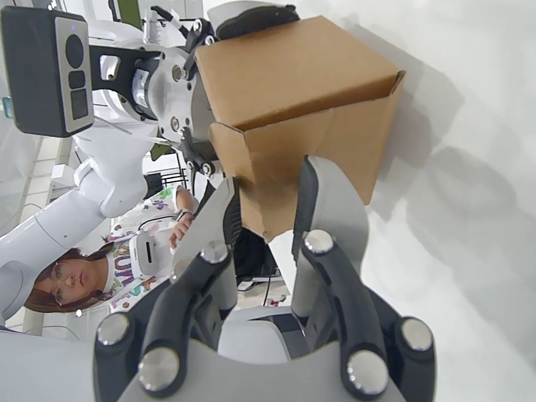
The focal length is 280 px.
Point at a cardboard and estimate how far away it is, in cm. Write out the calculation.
Position in the image: (292, 91)
Opposite edges: (216, 150), (400, 89)
Span in the image = sqrt((400 - 216)**2 + (150 - 89)**2) = 194 px
Actual span ~ 8.5 cm
Distance from the camera = focal length * actual span / span in the image = 280 * 8.5 / 194 = 12.3 cm
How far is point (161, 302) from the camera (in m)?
0.071
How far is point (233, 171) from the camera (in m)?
0.129
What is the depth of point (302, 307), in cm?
8.8
